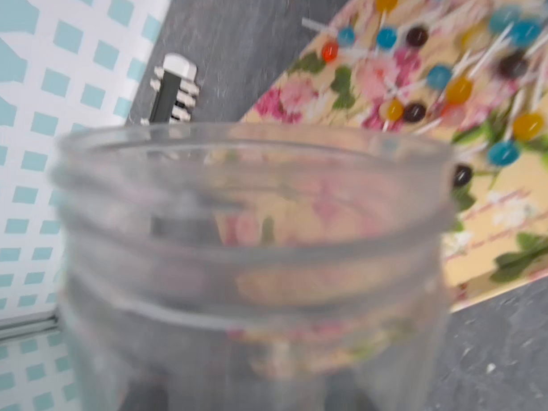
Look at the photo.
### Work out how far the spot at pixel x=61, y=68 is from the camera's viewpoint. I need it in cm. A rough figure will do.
Around 39 centimetres.

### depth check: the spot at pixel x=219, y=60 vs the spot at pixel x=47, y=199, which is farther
Looks like the spot at pixel x=47, y=199.

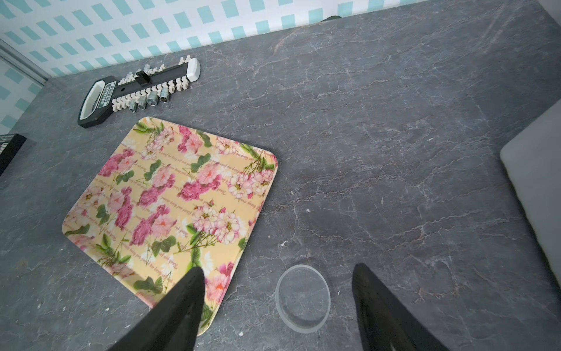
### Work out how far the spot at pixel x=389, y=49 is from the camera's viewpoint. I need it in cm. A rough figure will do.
Around 33 centimetres.

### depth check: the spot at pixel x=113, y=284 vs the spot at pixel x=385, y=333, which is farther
Looks like the spot at pixel x=113, y=284.

